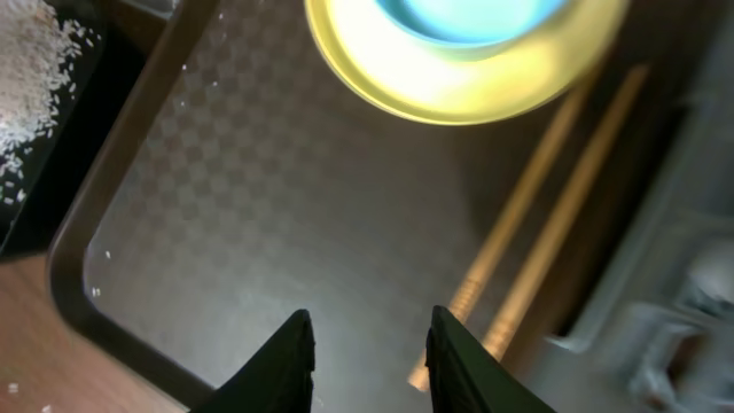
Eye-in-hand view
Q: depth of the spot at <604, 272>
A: Looking through the camera, the spot at <604, 272> is about 21.2 cm away.
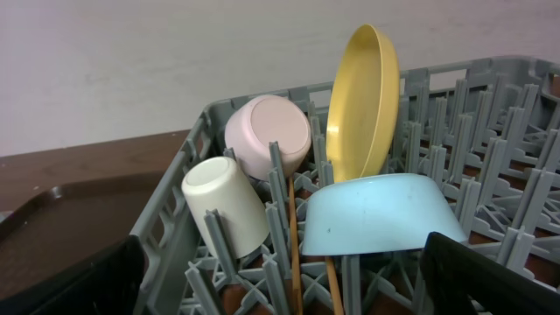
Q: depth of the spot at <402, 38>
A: Looking through the camera, the spot at <402, 38> is about 53.5 cm away.
